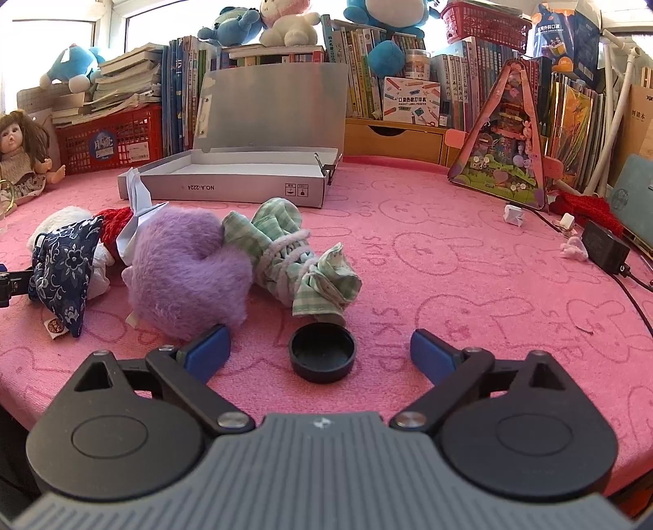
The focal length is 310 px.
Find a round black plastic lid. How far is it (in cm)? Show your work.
Position in the image: (321, 352)
Endpoints: (288, 353), (356, 353)
Size in pixels = 356 − 288 = 68 px
Actual size ≈ 3.3 cm
Depth = focal length × actual size / size in pixels = 310 × 3.3 / 68 = 15.0 cm
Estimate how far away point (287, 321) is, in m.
0.178
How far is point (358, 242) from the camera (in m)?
0.274
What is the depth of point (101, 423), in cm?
4.5
